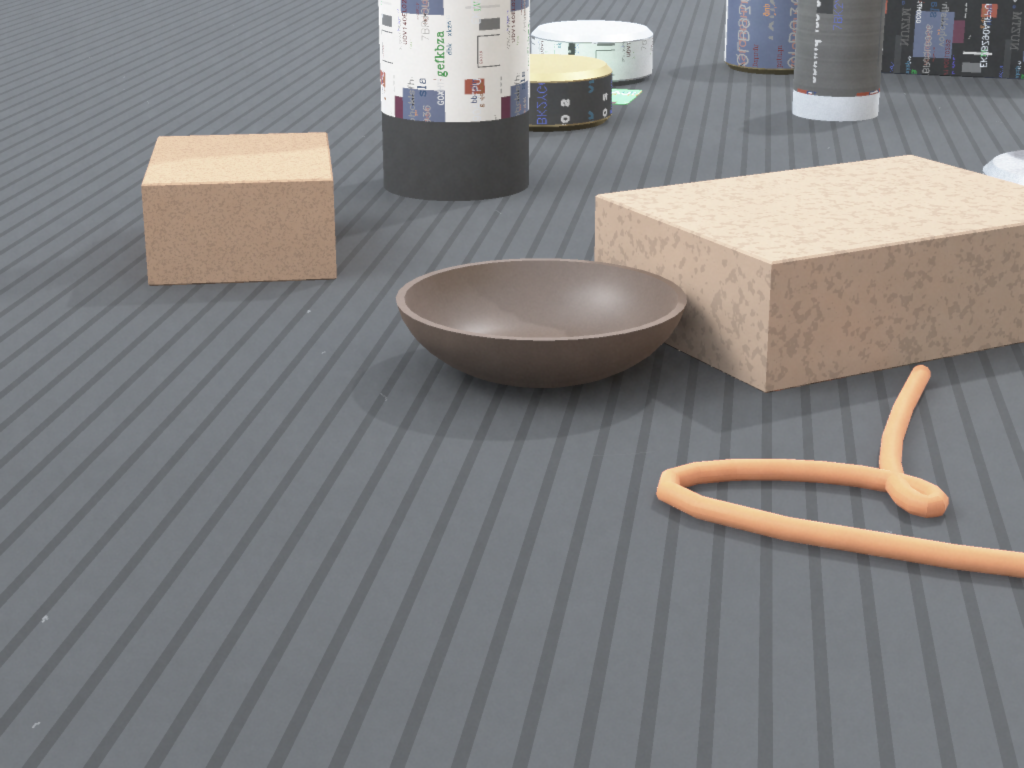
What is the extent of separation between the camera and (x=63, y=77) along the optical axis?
4.076ft

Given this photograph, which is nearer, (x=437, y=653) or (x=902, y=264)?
(x=437, y=653)

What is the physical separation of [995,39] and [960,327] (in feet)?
2.12

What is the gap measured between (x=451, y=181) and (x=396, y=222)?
0.169 ft

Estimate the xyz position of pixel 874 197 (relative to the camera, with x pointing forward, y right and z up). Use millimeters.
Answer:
(679, 141, 72)

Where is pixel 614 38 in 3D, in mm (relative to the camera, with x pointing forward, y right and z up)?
(1189, 70, 235)

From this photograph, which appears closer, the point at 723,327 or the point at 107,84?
the point at 723,327

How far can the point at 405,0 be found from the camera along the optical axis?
33.62 inches

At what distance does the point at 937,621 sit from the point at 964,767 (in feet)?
0.23

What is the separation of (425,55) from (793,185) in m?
0.24

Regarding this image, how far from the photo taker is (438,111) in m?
0.86

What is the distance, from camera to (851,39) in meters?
1.06

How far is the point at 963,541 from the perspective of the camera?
48.8 cm

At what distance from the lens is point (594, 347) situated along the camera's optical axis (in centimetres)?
58.0

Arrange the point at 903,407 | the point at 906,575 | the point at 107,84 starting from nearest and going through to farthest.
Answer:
the point at 906,575 → the point at 903,407 → the point at 107,84

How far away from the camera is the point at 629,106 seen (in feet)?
3.71

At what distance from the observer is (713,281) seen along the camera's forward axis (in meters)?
0.62
